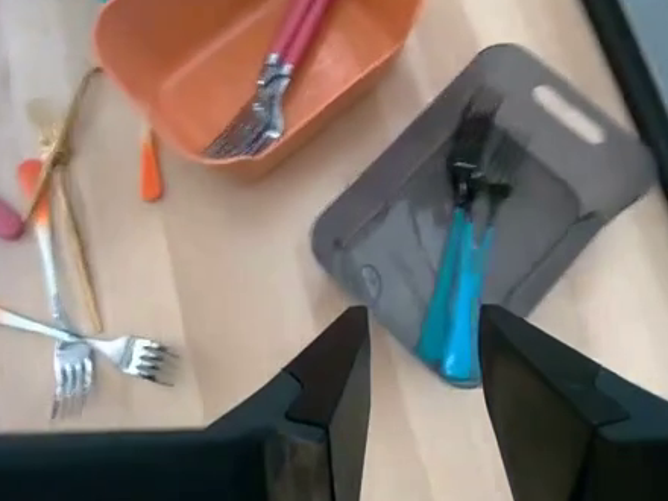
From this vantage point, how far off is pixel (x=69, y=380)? 36.0 cm
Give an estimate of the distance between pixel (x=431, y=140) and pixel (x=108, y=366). 29.2 cm
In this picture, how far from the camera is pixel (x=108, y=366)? 36.3 cm
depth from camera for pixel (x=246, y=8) 40.2 cm
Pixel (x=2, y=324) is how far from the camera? 37.1 cm
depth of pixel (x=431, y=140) 38.3 cm
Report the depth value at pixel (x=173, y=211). 38.5 cm
